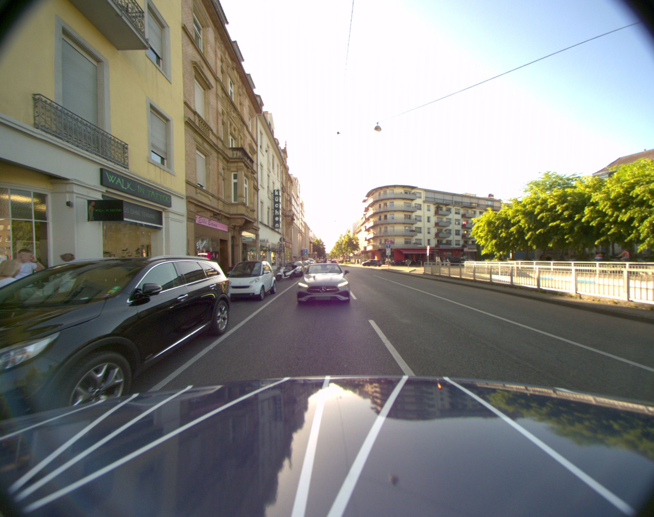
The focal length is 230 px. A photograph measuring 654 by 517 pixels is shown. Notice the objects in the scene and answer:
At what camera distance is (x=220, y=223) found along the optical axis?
564 inches

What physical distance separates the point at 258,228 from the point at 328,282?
623 inches

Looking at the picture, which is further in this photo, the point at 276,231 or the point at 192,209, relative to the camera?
the point at 276,231

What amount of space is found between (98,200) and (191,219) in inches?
174

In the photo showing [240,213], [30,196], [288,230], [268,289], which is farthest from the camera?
[288,230]

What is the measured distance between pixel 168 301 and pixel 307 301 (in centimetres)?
445

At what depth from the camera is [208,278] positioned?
15.8 feet

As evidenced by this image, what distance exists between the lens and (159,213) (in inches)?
377

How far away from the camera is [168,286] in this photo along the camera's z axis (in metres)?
3.66

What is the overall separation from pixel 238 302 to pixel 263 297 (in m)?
0.99

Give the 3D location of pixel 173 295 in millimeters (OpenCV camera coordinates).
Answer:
(-2400, 532, 3554)

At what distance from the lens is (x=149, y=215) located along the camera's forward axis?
30.0 feet

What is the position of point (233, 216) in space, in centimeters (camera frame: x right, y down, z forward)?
(-635, -295, 1535)

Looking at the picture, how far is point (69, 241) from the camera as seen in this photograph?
6.11m

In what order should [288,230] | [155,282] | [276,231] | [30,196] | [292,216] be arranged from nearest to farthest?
1. [155,282]
2. [30,196]
3. [276,231]
4. [292,216]
5. [288,230]

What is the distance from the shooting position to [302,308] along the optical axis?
7908mm

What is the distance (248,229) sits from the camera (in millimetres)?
17480

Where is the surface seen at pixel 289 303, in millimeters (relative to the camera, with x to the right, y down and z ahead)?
(-1498, 1627, 8905)

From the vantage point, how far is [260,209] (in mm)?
23104

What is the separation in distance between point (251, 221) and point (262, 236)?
6.73 meters

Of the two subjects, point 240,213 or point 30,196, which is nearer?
point 30,196

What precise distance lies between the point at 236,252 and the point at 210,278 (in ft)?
43.6

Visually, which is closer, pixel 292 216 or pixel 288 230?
pixel 292 216
